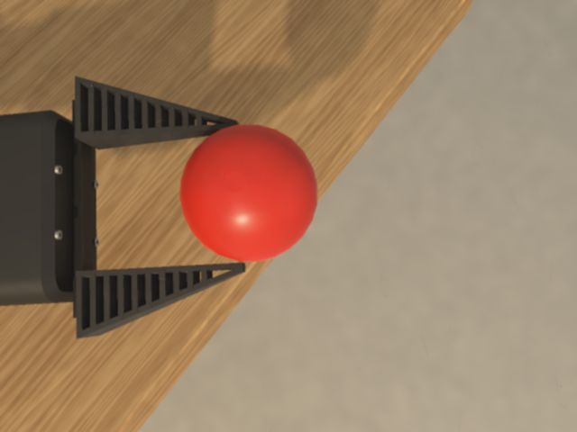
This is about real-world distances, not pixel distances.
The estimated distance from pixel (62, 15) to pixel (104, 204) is two hundred twenty-three millimetres.
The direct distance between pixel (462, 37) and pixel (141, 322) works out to one thousand three hundred twenty-three millimetres.
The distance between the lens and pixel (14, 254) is three hundred twelve millimetres.
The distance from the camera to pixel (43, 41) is five hundred eighty-five millimetres.
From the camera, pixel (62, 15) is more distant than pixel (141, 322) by one hundred fifty-four millimetres.
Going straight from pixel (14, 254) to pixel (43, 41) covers three hundred forty-two millimetres.
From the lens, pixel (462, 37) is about one thousand five hundred thirty-nine millimetres away.
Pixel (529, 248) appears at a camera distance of one thousand two hundred sixty-one millimetres.
